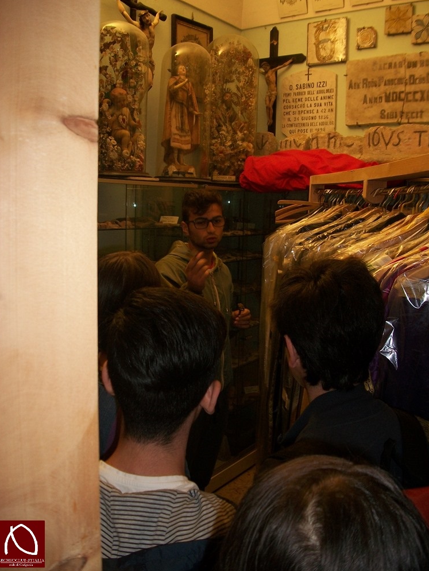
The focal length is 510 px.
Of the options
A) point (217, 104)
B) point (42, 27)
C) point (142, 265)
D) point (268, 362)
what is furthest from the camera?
point (217, 104)

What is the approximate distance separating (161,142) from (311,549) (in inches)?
123

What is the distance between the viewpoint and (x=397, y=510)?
50 cm

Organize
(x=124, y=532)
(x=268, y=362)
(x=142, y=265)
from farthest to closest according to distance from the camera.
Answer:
(x=268, y=362) → (x=142, y=265) → (x=124, y=532)

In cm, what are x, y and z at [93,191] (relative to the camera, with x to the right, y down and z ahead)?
(-10, -8, 41)

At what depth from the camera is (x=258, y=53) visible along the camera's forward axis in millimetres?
4197

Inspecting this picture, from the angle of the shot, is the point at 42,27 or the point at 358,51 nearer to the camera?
the point at 42,27

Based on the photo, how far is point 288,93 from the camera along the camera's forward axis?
13.5ft

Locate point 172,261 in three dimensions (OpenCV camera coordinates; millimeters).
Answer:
(-213, -118, 2565)

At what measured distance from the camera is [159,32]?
3479 millimetres

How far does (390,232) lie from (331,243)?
197mm

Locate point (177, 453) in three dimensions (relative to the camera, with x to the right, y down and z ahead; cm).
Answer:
(-7, 30, 93)

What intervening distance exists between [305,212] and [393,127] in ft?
5.18

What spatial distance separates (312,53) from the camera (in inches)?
155

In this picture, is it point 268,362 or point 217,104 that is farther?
point 217,104

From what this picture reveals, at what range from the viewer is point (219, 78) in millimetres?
3461

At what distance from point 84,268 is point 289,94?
13.3ft

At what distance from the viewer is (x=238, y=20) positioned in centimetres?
417

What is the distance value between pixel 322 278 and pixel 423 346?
10.9 inches

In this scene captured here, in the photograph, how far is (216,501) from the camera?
35.3 inches

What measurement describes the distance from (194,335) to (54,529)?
1.79 feet

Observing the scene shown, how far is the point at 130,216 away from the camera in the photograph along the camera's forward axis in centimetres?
280

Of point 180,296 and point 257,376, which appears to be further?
point 257,376
